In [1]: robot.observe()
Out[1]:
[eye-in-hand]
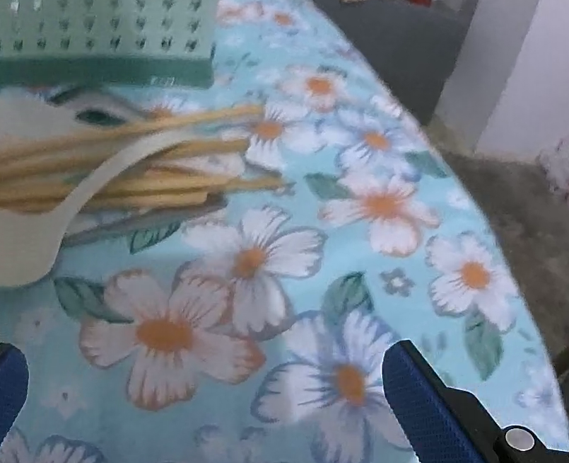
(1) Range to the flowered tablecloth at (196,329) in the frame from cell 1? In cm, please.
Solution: 17.1 centimetres
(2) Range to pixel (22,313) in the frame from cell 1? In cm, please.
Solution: 15.4 centimetres
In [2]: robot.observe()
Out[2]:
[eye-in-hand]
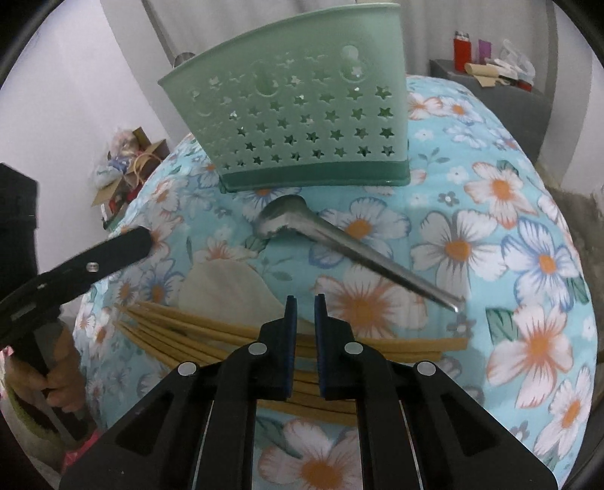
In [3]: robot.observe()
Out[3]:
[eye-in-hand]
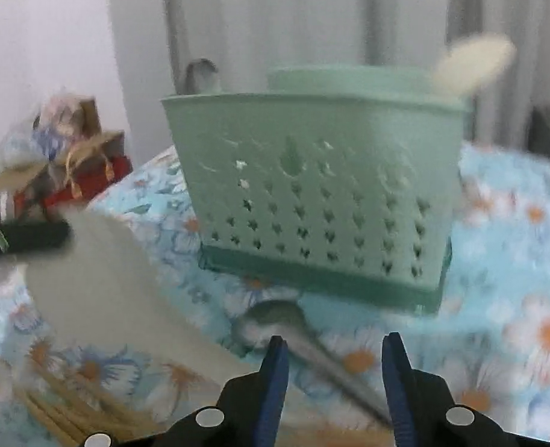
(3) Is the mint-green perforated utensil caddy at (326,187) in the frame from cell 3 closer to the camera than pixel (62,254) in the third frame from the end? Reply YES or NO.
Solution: NO
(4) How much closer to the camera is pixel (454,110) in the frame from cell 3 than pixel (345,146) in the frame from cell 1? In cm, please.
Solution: 11.2 centimetres
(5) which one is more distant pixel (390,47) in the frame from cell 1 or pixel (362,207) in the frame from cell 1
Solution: pixel (390,47) in the frame from cell 1
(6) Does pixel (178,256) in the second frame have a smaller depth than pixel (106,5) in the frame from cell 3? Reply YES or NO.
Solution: YES
